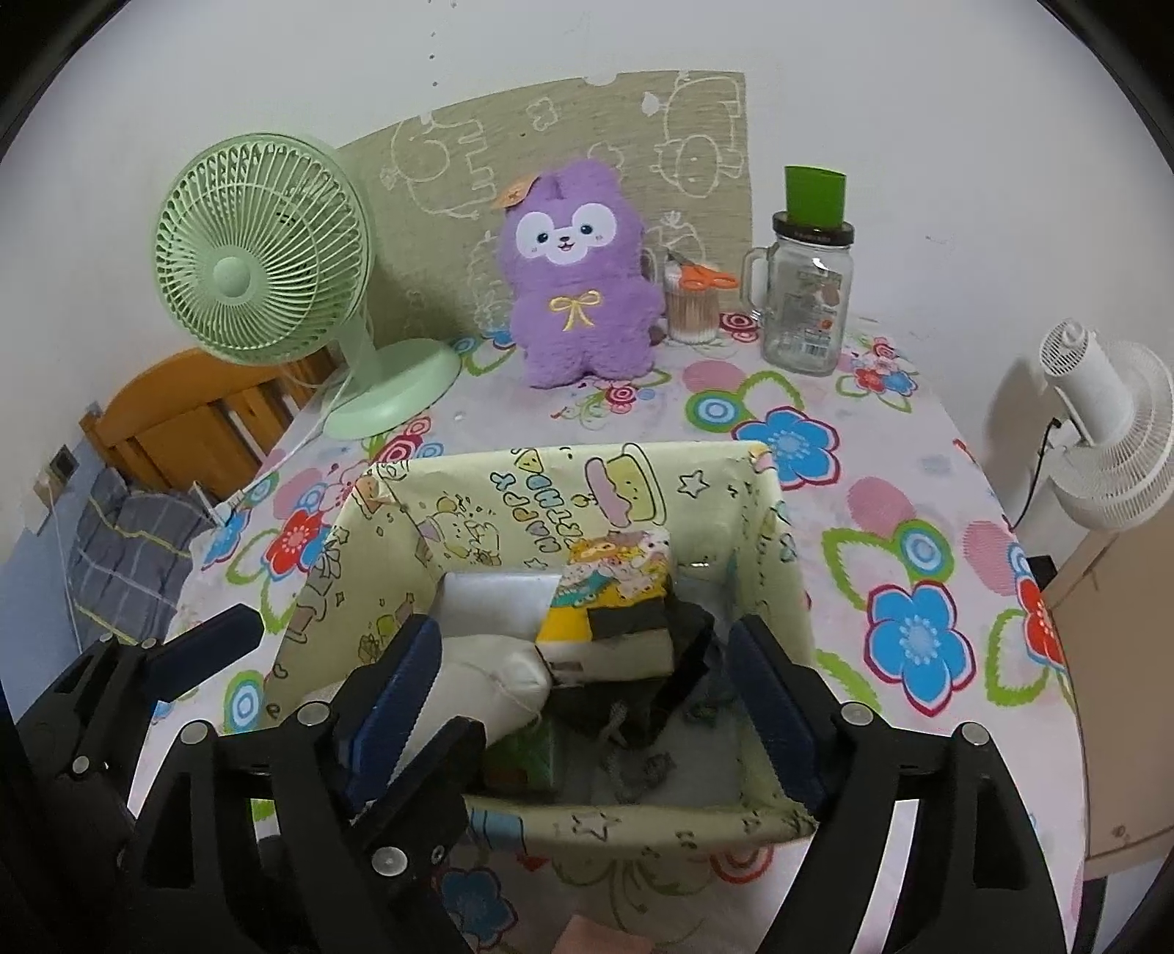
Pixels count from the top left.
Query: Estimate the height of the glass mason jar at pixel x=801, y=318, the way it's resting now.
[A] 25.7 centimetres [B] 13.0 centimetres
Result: B
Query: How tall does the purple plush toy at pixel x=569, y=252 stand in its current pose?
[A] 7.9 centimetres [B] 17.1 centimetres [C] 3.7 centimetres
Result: B
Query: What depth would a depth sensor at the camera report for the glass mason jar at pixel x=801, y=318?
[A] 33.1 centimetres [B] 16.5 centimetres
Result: A
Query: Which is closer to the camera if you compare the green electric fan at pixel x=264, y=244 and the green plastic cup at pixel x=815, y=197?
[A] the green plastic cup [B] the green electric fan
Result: B
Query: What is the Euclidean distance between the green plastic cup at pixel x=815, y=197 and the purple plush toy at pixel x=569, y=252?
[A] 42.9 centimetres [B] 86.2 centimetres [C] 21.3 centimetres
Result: C
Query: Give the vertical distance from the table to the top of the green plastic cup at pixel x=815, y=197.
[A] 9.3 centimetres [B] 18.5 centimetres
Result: B
